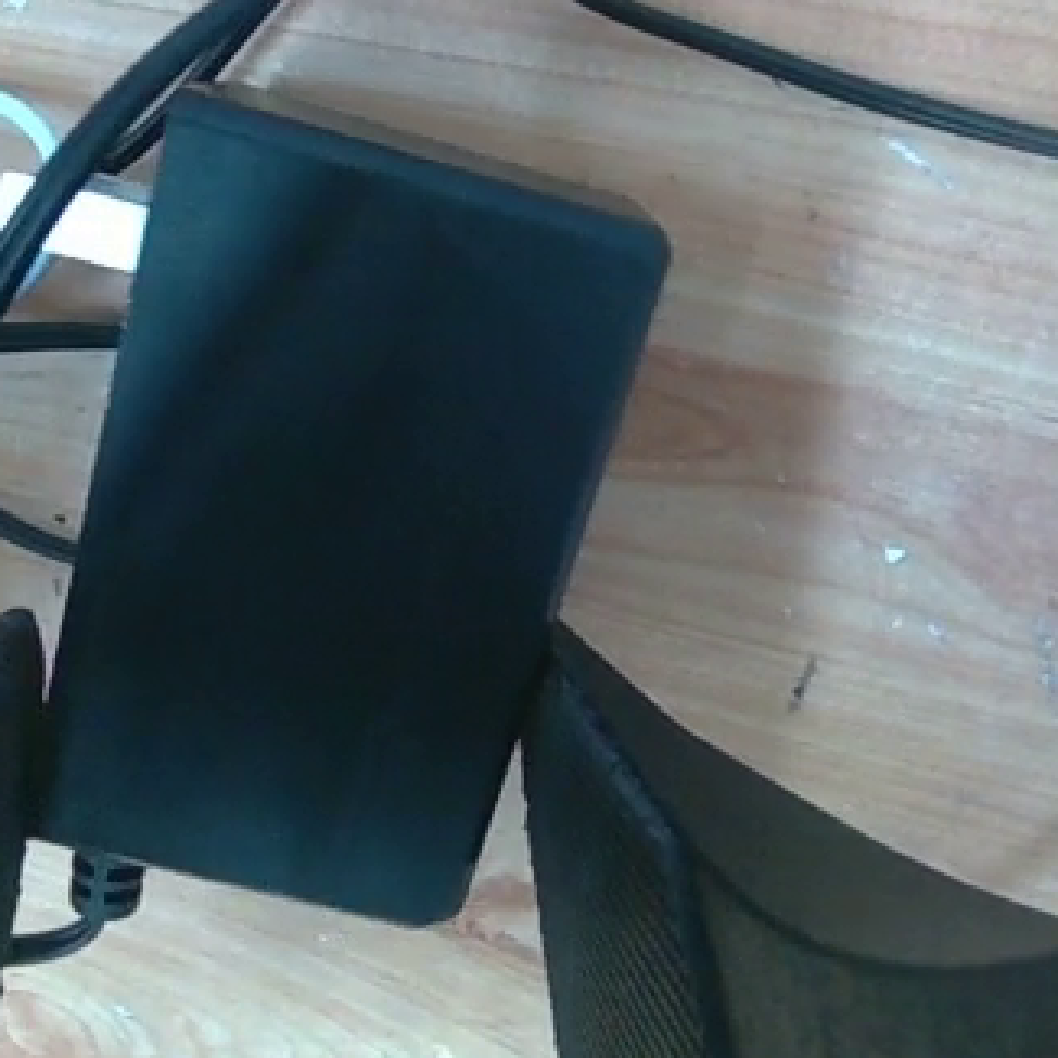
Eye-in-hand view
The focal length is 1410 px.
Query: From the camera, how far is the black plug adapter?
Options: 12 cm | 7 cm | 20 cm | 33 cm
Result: 12 cm
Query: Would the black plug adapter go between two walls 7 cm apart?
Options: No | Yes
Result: Yes
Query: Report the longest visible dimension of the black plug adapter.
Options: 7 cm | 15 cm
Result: 7 cm
